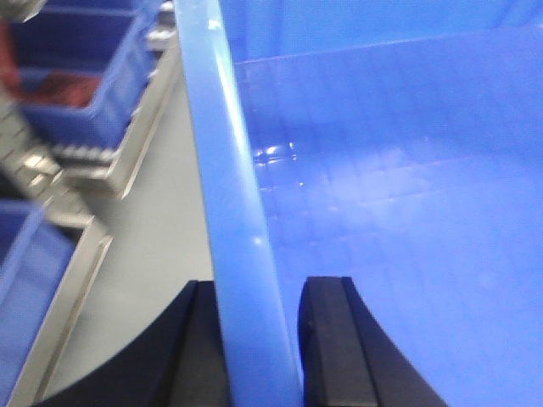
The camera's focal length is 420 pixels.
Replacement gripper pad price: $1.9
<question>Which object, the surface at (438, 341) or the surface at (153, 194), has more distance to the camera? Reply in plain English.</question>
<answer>Looks like the surface at (153, 194).</answer>
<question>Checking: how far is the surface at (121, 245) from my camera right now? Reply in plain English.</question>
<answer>I'd say 1074 millimeters.</answer>
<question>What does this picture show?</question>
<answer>A close view from a gripper with dark fingertips at the bottom, in front of the rim of a blue container, with blurry blue containers and metal rails behind.</answer>
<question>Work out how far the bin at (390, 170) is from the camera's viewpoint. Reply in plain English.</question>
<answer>297 millimeters, roughly.</answer>
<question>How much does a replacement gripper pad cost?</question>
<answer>A replacement gripper pad costs $1.9.</answer>
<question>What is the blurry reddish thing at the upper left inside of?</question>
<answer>A blue container</answer>
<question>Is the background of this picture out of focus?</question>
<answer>Yes, the background is blurry.</answer>
